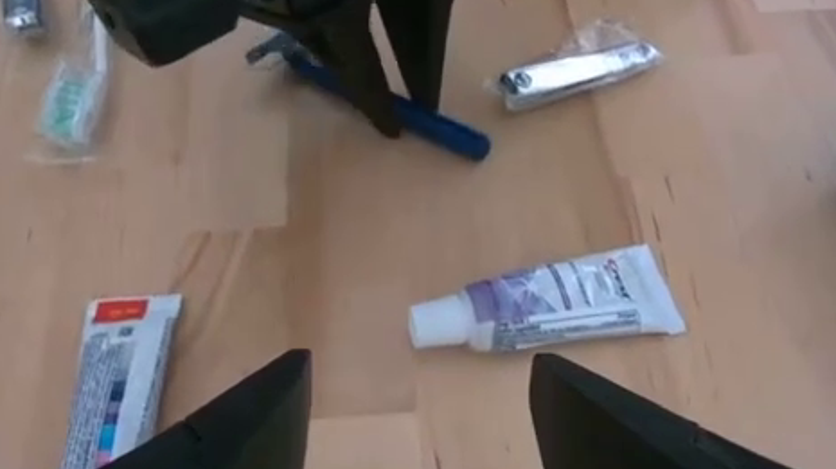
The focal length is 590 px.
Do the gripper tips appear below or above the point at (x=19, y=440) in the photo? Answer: Above.
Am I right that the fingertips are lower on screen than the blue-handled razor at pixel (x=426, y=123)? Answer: Yes.
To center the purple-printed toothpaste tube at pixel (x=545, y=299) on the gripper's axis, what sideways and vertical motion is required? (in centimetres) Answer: Right: 4.8 cm and down: 2.4 cm.
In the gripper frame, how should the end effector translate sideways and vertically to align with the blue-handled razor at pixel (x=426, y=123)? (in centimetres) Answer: Right: 1.0 cm and up: 2.8 cm.
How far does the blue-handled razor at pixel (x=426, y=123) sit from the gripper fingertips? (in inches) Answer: Approximately 6.4 in.
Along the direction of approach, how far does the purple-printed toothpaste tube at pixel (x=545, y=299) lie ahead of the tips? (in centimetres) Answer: Approximately 9.1 cm.
